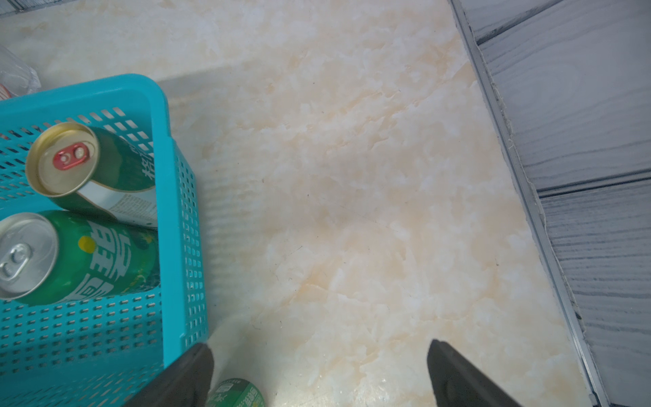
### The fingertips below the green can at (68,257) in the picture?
Yes.

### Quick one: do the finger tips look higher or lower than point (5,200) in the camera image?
The finger tips are lower in the camera image.

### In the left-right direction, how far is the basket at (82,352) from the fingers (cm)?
For the basket at (82,352): 26.0 centimeters left.

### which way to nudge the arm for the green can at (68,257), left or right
Should be left.

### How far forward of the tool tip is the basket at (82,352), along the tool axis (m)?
Roughly 0.093 meters ahead of the tips.

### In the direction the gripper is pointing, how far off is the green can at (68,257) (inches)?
It's 2.4 inches.

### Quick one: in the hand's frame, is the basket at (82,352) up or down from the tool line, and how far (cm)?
Move the gripper 14.5 centimeters down.

